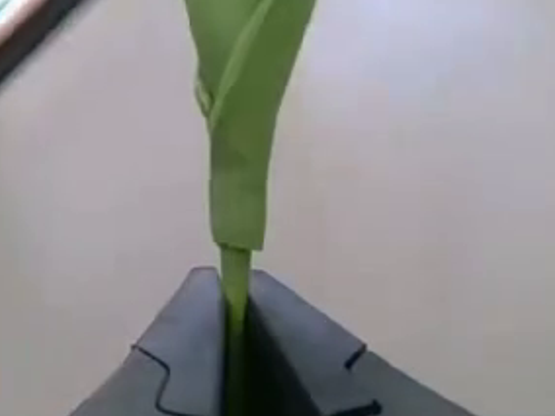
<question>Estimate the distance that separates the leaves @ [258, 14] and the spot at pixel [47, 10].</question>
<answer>54.7 centimeters</answer>
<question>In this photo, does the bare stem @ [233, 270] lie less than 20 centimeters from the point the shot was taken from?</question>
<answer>yes</answer>
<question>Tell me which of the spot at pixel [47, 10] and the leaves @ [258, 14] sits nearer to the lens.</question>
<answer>the leaves @ [258, 14]</answer>
